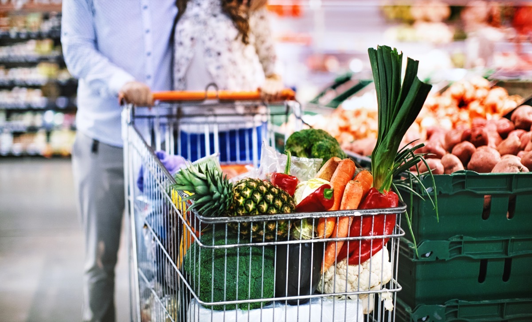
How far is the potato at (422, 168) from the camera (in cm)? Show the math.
Endpoints: (409, 169), (444, 170)
Real span ≈ 8.6 cm
Apparent span = √((444 - 409)² + (170 - 169)²) = 35 px
Focal length ≈ 1100 px
Depth = focal length × real span / apparent span = 1100 × 8.6 / 35 = 270.3 cm
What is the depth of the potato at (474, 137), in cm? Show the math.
Endpoints: (461, 137), (488, 137)
Real span ≈ 6.9 cm
Apparent span = 488 - 461 = 27 px
Depth = focal length × real span / apparent span = 1100 × 6.9 / 27 = 281.1 cm
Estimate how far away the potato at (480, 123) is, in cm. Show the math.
Endpoints: (471, 122), (487, 121)
Real span ≈ 4.4 cm
Apparent span = √((487 - 471)² + (122 - 121)²) = 16 px
Depth = focal length × real span / apparent span = 1100 × 4.4 / 16 = 302.5 cm
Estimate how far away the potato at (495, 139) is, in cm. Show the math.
Endpoints: (495, 130), (495, 148)
Real span ≈ 4.7 cm
Apparent span = 148 - 130 = 18 px
Depth = focal length × real span / apparent span = 1100 × 4.7 / 18 = 287.2 cm
